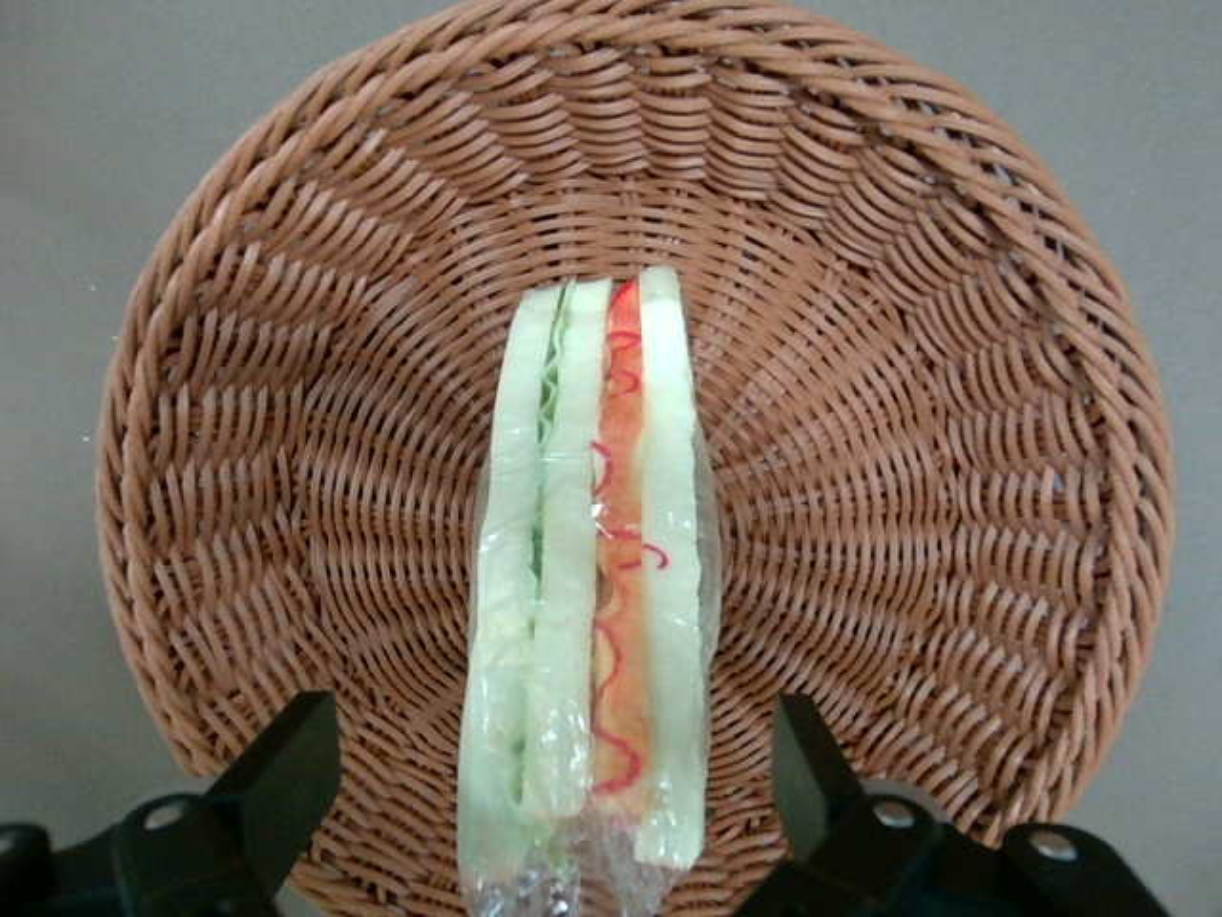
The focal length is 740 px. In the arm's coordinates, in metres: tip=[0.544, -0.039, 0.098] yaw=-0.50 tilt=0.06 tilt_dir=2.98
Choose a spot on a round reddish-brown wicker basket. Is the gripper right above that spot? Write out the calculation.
Round reddish-brown wicker basket: at (930, 405)
Spot straight below the gripper: (561, 705)
Error right in the picture: about 0.107 m
Error up in the picture: about 0.057 m
Picture right, in the arm's axes = (cos(yaw), sin(yaw)) = (cos(-0.50), sin(-0.50)) = (0.878, -0.479)
Picture up, in the arm's axes = (-sin(yaw), cos(yaw)) = (0.479, 0.878)
Move = error right * picture right + error up * picture up = 0.107 * (0.878, -0.479) + 0.057 * (0.479, 0.878) = (0.121, -0.001) m
New position = tip + move = (0.544, -0.039) + (0.121, -0.001) = (0.665, -0.040) m
Distance to move = sqrt(0.121^2 + (-0.001)^2) = 0.121 m
Lined up (within 0.02 m)? 0.121 >= 0.02, so no
